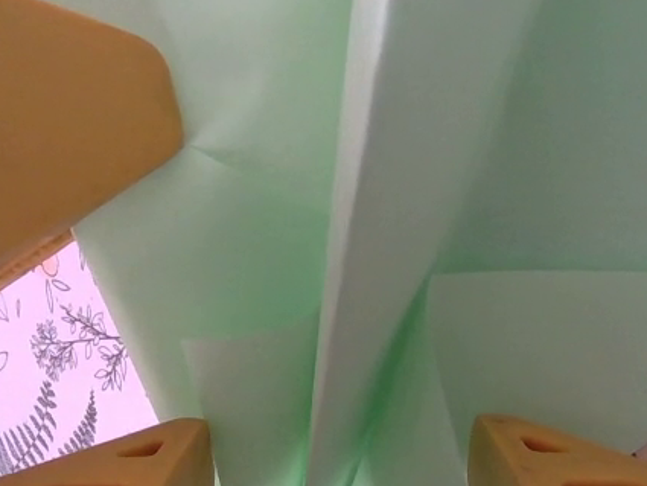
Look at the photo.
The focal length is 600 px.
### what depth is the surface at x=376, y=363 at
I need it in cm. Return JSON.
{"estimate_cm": 9.8}

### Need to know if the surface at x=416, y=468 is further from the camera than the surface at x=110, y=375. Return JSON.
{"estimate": false}

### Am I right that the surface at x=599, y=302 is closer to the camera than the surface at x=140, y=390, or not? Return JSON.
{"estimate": true}

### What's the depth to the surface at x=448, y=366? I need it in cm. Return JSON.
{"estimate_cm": 9.9}

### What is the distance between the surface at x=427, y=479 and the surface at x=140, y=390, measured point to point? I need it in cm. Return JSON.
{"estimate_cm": 8.4}

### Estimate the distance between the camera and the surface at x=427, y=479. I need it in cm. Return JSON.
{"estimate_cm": 10.5}

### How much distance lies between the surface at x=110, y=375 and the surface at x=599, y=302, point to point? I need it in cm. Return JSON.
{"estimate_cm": 12.8}

